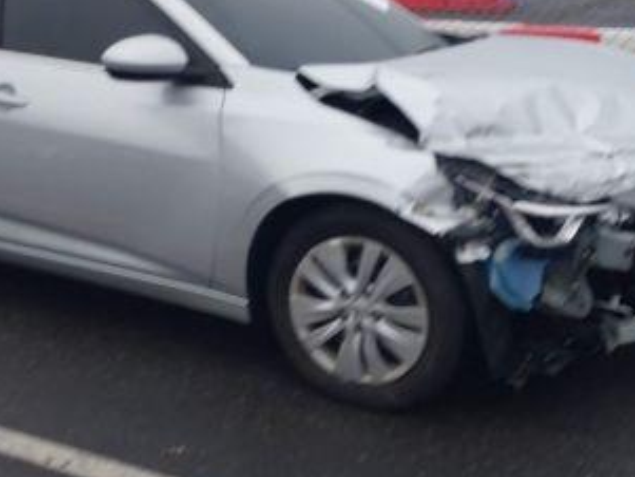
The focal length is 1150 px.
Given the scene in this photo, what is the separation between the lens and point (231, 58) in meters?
4.04

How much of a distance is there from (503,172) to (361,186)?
444mm

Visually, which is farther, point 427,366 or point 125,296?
point 125,296

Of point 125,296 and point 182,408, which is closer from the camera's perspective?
point 182,408

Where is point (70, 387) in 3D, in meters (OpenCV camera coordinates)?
(-0.88, 0.53, 4.08)

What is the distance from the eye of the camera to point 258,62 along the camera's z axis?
13.3 feet

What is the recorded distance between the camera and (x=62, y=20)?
14.5ft

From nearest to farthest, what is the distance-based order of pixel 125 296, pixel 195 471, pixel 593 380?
pixel 195 471 < pixel 593 380 < pixel 125 296

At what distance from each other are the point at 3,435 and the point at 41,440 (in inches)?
5.2

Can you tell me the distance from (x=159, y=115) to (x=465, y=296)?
1272 mm

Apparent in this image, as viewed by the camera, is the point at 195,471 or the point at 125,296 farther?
the point at 125,296

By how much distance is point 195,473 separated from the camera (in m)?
3.51

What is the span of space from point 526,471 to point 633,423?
0.52 meters

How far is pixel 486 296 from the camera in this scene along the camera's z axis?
3.54 m

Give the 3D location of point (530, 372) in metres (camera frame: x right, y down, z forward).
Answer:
(0.66, 0.42, 3.70)

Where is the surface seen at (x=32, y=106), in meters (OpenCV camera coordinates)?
(-1.10, -0.51, 4.33)

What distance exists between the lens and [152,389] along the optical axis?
408 cm

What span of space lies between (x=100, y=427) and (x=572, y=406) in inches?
62.4

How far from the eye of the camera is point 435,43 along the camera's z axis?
482 centimetres

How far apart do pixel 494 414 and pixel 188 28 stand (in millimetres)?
1716

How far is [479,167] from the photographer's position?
11.7ft

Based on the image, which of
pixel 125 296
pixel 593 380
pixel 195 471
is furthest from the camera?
pixel 125 296

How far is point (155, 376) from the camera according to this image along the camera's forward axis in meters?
4.18
